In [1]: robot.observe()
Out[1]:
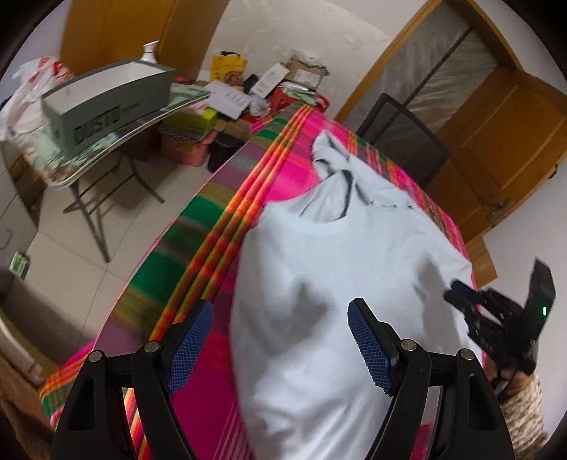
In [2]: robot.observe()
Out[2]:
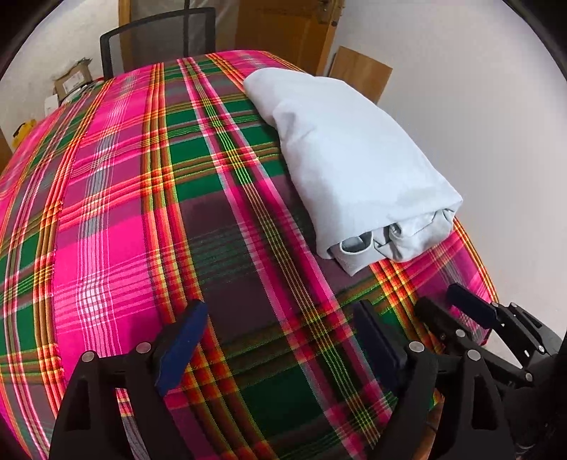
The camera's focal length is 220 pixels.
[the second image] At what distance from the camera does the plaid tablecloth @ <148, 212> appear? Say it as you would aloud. Thirteen centimetres.
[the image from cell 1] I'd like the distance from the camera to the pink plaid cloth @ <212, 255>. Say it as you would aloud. Eighteen centimetres.
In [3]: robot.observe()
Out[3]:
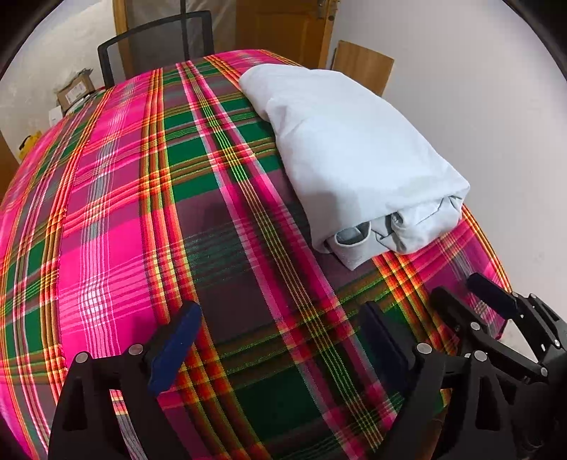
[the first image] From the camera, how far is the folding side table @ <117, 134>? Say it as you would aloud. Thirty-four centimetres.
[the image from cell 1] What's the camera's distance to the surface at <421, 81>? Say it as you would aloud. One hundred five centimetres.
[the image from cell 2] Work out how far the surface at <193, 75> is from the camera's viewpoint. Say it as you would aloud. Twenty-nine centimetres.
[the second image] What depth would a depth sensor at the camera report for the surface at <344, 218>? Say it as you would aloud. Ten centimetres.
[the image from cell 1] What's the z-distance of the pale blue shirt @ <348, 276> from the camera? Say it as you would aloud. Twenty-three centimetres.
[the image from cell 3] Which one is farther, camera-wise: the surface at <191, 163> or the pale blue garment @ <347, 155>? The surface at <191, 163>.
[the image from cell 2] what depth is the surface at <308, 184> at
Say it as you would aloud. Twelve centimetres.
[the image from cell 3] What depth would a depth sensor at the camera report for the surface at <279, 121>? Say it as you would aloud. Fourteen centimetres.
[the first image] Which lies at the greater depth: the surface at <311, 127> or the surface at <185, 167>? The surface at <185, 167>.
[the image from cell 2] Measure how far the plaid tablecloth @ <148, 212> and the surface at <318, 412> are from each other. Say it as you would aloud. Sixteen centimetres.
